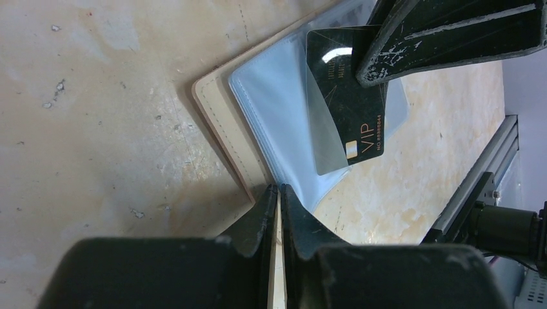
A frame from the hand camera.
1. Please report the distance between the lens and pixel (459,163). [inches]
About 13.9 in.
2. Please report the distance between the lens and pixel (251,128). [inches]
About 5.5 in.
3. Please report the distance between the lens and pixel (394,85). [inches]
About 9.1 in.
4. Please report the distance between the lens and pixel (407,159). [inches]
About 10.3 in.
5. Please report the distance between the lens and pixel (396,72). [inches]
About 5.9 in.
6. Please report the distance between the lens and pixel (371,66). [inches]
About 5.8 in.
